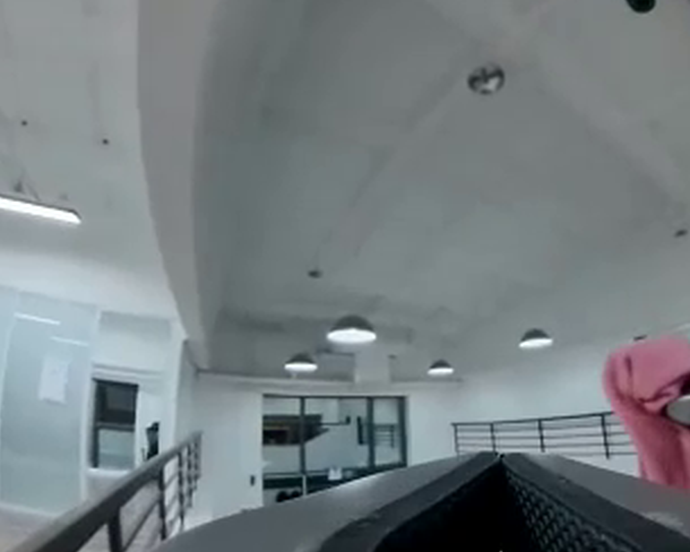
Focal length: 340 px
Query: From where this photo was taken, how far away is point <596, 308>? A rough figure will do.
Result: around 471 centimeters
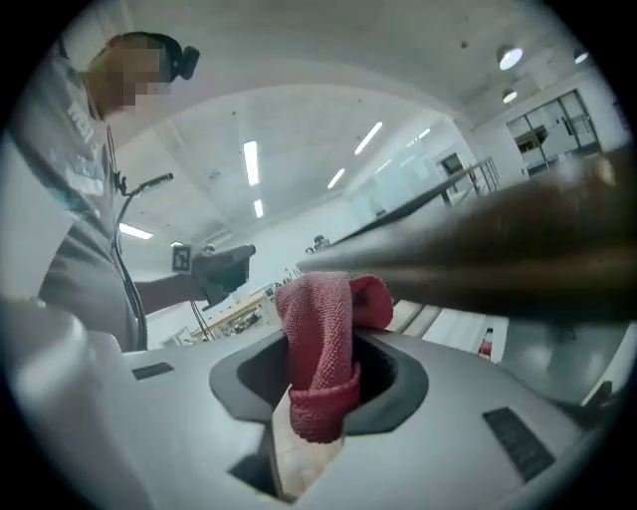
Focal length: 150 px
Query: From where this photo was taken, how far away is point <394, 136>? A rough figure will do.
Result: around 407 centimeters
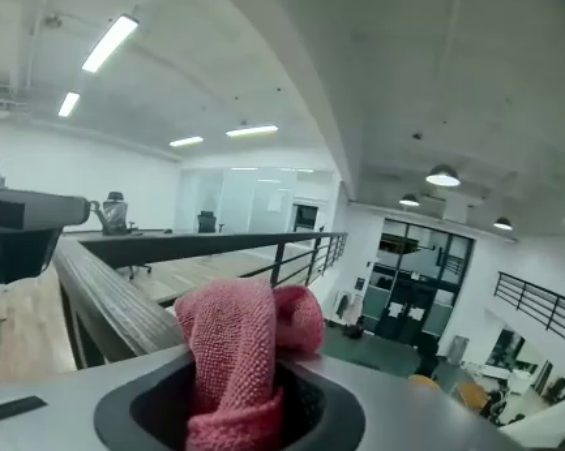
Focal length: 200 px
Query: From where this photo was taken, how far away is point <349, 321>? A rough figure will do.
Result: around 711 centimeters
